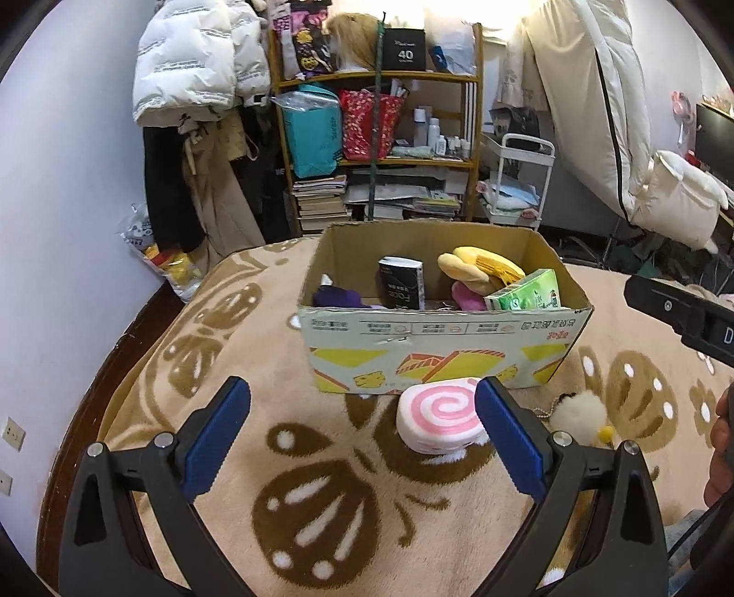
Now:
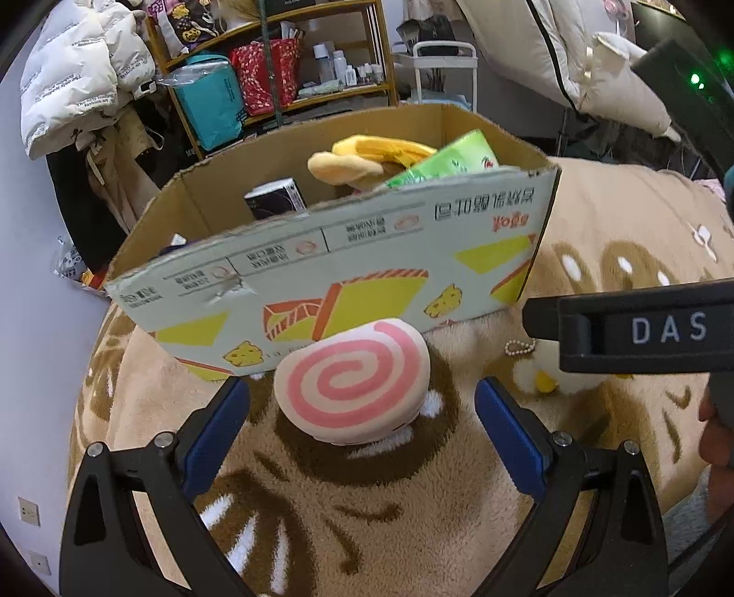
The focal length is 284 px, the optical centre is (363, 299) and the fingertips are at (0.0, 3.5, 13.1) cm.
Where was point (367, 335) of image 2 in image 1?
[463, 384]
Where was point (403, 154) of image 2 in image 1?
[504, 274]
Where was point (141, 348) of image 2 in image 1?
[247, 348]
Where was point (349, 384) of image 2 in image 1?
[450, 410]
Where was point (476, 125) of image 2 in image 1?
[552, 261]
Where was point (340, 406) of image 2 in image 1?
[443, 422]
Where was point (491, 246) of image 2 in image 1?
[542, 346]
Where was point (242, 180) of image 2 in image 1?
[379, 247]
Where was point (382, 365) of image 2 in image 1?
[470, 404]
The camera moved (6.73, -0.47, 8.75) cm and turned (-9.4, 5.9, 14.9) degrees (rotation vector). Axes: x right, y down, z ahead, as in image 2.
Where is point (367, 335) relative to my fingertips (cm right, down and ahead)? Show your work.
In image 1: (463, 384)
Lens distortion: too large to triangulate
Depth ~ 14.1 cm
Right of the camera = (x - centre x) * depth / focal length = (367 - 363) * 14.1 / 284 = 0.2 cm
Down from the camera = (y - centre y) * depth / focal length = (335 - 299) * 14.1 / 284 = 1.8 cm
Offset = (right, down, depth) - fingertips = (0.2, 1.8, 14.1) - (0.0, 3.5, 13.1) = (0.2, -1.7, 1.0) cm
If I closed now, would that point be between the fingertips? maybe
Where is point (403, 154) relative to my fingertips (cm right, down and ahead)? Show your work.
In image 1: (504, 274)
Lens distortion: too large to triangulate
Depth ~ 15.6 cm
Right of the camera ~ 2.5 cm
Down from the camera ~ -8.8 cm
Offset = (right, down, depth) - fingertips = (2.5, -8.8, 15.6) - (0.0, 3.5, 13.1) = (2.5, -12.3, 2.5) cm
If I closed now, would that point be between the fingertips? no
